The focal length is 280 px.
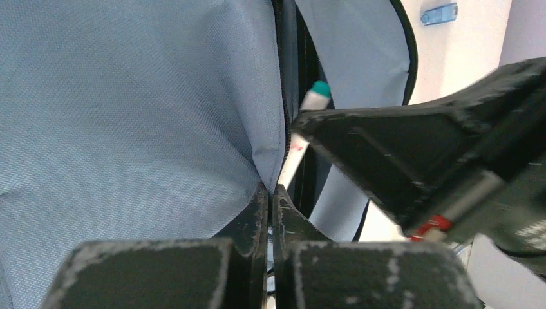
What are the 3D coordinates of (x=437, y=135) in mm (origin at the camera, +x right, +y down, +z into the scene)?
(85, -10, 143)

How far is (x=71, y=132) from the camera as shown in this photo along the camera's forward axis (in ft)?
0.57

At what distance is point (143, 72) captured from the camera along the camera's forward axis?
188 mm

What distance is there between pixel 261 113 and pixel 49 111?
0.13 m

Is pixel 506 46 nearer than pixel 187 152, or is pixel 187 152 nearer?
pixel 187 152

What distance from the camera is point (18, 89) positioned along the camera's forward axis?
0.16 meters

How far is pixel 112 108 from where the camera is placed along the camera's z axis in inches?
7.21

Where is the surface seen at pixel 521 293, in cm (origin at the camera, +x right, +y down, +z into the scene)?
(62.9, 35.0, 69.9)

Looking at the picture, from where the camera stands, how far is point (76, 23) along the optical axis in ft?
0.55

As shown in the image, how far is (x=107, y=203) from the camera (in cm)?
18.5

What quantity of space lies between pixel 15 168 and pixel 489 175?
254mm

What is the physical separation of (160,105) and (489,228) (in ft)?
0.68

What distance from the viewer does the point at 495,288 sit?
74.4 cm

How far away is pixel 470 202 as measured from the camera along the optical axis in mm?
130

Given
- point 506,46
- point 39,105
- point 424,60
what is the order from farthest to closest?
point 506,46
point 424,60
point 39,105

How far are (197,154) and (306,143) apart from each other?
0.271 feet

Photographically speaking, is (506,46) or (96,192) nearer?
(96,192)
